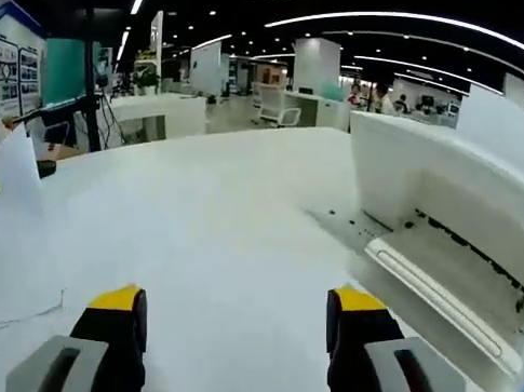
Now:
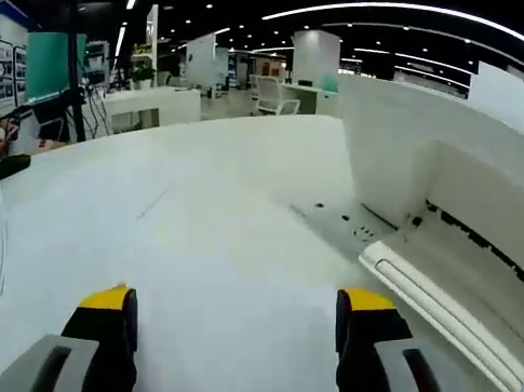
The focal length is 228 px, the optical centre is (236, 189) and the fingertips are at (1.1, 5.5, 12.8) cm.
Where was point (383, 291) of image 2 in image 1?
[380, 278]
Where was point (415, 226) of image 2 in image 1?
[407, 228]
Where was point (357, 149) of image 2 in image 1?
[361, 168]
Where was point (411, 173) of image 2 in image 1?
[402, 187]
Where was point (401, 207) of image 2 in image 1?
[396, 215]
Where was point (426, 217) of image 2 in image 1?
[416, 222]
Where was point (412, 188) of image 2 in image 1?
[405, 200]
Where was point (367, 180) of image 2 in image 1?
[369, 192]
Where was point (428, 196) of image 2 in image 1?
[418, 205]
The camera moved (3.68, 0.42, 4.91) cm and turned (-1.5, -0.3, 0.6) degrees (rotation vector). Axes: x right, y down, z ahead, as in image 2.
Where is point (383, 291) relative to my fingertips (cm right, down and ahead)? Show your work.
Match in image 1: (380, 278)
Lens distortion: large, but it has little effect on this depth
With the camera's turn undone = (380, 278) rotated by (1.5, 0.3, -0.6) degrees = (381, 270)
Shift in y = 270 − 291 = -21 px
Pixels from centre = 270 − 189 = 81 px
Depth = (focal length × move down − pixels from centre × move ahead) ÷ shift = (228 × 0.42 − 81 × 4.91) ÷ (-21) = (95.76 − 397.71) ÷ (-21) = -301.95 ÷ (-21) = 14.4 cm
Right of the camera ≈ 11.9 cm
Down from the camera ≈ 8.3 cm
From the fingertips = (right, down, depth) − fingertips = (11.9, 8.3, 14.4) − (1.1, 5.5, 12.8) = (10.8, 2.8, 1.6) cm
Between the fingers? no
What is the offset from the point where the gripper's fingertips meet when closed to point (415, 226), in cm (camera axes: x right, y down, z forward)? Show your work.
Match in image 1: (407, 228)
Lens distortion: too large to triangulate
Estimated depth ≈ 18.9 cm
Right of the camera ≈ 19.4 cm
Down from the camera ≈ 4.0 cm
From the fingertips = (right, down, depth) − fingertips = (19.4, 4.0, 18.9) − (1.1, 5.5, 12.8) = (18.3, -1.5, 6.1) cm
Between the fingers? no
